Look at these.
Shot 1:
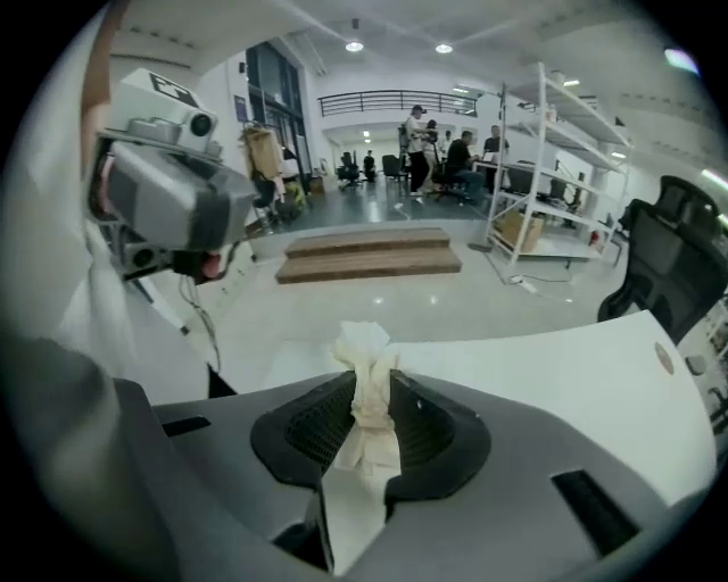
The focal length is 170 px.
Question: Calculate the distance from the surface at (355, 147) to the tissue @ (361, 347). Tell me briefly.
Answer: Straight-line distance, the surface at (355, 147) to the tissue @ (361, 347): 5.40 meters.

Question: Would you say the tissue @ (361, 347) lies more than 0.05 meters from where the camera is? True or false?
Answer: True

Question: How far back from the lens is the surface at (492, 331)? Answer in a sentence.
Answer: The surface at (492, 331) lies at roughly 1.01 meters from the camera.

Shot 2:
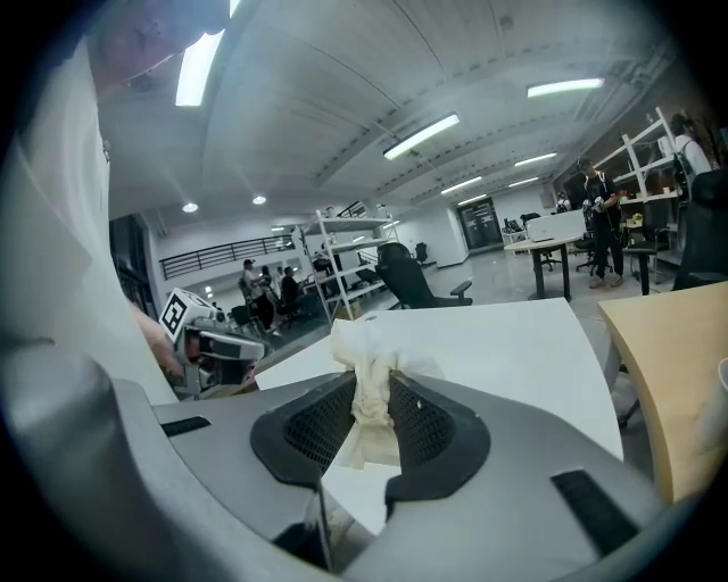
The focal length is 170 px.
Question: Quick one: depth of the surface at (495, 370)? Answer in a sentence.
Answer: Seen from the camera, the surface at (495, 370) lies at a depth of 0.25 meters.

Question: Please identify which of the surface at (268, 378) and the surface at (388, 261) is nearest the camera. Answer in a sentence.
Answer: Comparing the surface at (268, 378) with the surface at (388, 261), the nearer to the camera is the surface at (268, 378).

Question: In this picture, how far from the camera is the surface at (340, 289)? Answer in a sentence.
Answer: Seen from the camera, the surface at (340, 289) lies at a depth of 2.46 meters.

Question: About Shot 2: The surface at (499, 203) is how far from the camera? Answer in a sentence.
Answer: Seen from the camera, the surface at (499, 203) lies at a depth of 4.62 meters.

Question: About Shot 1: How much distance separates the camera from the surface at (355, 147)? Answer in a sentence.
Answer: The distance between the lens and the surface at (355, 147) is 3.86 meters.

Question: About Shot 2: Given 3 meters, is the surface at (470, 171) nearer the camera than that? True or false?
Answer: False

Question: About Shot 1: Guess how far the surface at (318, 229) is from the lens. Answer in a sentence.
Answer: The surface at (318, 229) is at a depth of 1.95 meters.

